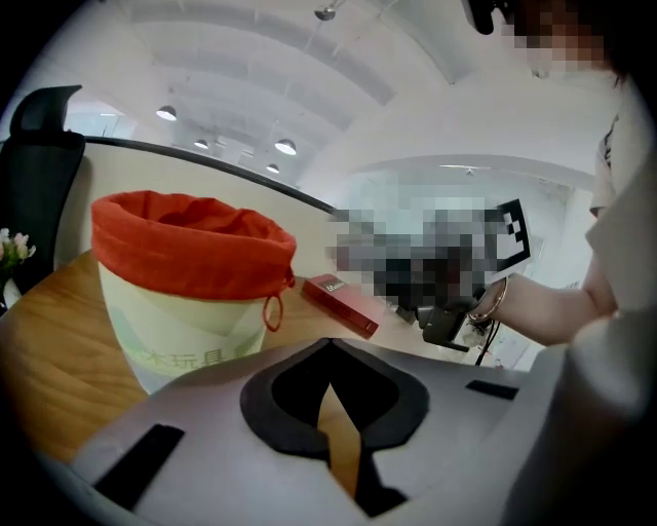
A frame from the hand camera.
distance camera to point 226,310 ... 0.081m.
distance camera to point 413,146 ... 1.649m.
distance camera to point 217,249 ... 0.067m.
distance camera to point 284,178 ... 4.846m.
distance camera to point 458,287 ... 0.102m.
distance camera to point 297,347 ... 0.088m.
